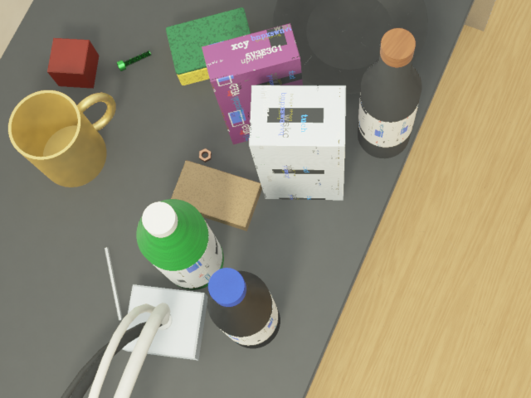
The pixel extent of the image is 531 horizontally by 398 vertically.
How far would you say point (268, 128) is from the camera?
0.763m

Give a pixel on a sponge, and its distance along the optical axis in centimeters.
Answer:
[199,36], 95.9 centimeters

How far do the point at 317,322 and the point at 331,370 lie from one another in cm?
77.5

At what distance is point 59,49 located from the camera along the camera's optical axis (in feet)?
3.157

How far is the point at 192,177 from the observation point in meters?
0.931

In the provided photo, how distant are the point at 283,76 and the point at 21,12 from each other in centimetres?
73.7

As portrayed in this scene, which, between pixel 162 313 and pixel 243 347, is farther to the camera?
pixel 243 347

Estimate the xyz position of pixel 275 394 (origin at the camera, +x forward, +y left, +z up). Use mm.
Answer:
(879, -11, -208)

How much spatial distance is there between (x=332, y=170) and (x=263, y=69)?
12.3 cm

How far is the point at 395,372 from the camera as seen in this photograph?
1628 mm

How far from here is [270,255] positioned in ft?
3.019

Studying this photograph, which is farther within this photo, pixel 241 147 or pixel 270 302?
pixel 241 147

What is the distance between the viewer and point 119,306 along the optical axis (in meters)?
0.915

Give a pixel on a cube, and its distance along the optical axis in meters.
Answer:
(73, 63), 0.956 meters

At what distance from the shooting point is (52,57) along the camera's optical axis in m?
0.960

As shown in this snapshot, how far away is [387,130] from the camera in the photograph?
0.852 m

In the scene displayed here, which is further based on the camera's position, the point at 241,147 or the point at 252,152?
the point at 241,147

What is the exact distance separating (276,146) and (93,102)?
0.803 feet

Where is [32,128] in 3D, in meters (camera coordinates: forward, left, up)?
(0.930, 0.263, 0.079)
